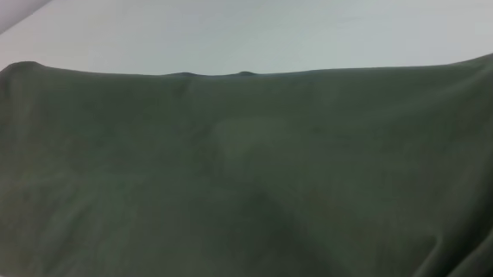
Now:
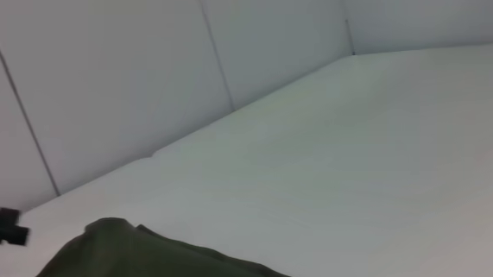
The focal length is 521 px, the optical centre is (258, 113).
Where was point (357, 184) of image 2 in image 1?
[181, 29]
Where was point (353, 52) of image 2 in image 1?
out of view
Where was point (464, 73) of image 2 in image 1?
out of view
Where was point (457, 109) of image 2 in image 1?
out of view
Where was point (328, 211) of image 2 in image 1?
[154, 57]
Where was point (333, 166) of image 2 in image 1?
[159, 21]
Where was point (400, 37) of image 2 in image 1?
out of view
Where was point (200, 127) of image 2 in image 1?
[25, 16]
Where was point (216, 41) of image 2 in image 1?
out of view
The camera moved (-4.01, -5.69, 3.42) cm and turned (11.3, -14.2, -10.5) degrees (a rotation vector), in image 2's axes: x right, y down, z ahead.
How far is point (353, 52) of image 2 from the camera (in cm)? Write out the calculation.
In image 1: out of view, so can't triangulate
Depth ≈ 131.3 cm
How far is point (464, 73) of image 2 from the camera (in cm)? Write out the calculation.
In image 1: out of view, so can't triangulate
Depth ≈ 89.1 cm
